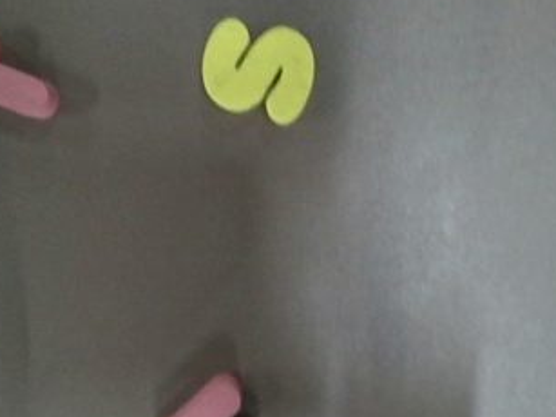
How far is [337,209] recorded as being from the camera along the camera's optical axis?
0.167 metres

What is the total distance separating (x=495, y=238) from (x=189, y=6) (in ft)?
0.295

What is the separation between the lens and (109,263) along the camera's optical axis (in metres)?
0.167

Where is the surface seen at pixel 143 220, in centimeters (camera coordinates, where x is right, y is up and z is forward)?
(-3.2, -0.3, 16.7)

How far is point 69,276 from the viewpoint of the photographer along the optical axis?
0.167 m

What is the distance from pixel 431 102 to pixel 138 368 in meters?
0.094

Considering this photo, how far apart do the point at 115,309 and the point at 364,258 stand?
6.1cm

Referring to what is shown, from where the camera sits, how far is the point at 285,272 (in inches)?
6.59

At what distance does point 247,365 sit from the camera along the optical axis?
16.8 centimetres

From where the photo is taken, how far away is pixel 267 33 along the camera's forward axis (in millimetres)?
159

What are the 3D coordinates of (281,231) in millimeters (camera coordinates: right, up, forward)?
(1, -6, 167)

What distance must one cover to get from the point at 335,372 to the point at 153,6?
3.80 inches

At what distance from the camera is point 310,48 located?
0.159 metres

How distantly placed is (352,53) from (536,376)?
90mm

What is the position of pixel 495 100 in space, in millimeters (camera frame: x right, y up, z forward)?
(51, 25, 167)

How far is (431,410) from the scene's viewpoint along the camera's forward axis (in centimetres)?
16.9

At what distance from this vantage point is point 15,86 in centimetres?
15.8

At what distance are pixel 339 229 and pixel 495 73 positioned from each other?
51mm
